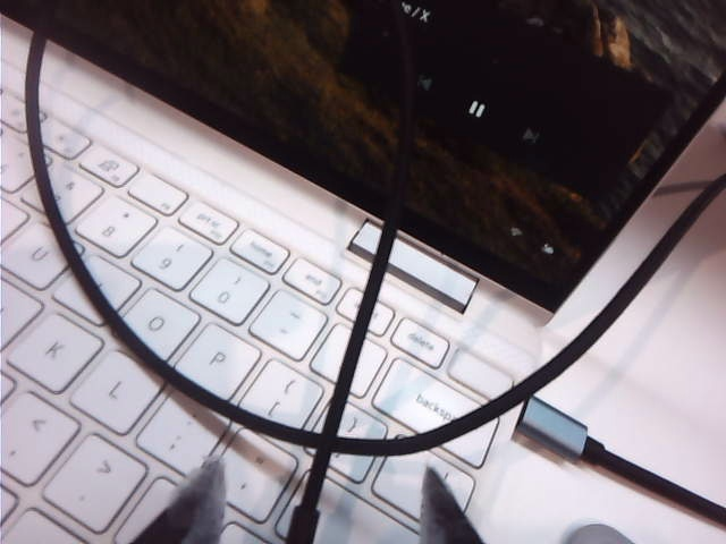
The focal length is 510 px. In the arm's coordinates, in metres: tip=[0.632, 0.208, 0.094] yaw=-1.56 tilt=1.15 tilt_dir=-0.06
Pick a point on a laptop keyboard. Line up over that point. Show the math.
Laptop keyboard: pixel (137, 285)
Where the gripper would land: (312, 501)
Error right in the image ≈ -0.051 m
Error up in the image ≈ 0.052 m
Image right, in the arm's axes = (cos(yaw), sin(yaw)) = (cos(-1.56), sin(-1.56)) = (0.011, -1.000)
Image up, in the arm's axes = (-sin(yaw), cos(yaw)) = (1.000, 0.011)
Move = error right × image right + error up × image up = -0.051 × (0.011, -1.000) + 0.052 × (1.000, 0.011) = (0.051, 0.052) m
Target = tip + move = (0.632, 0.208) + (0.051, 0.052) = (0.683, 0.260) m
Length of the move = √(0.051² + 0.052²) = 0.073 m
Lined up already (within 0.02 m)? 0.073 ≥ 0.02, so no
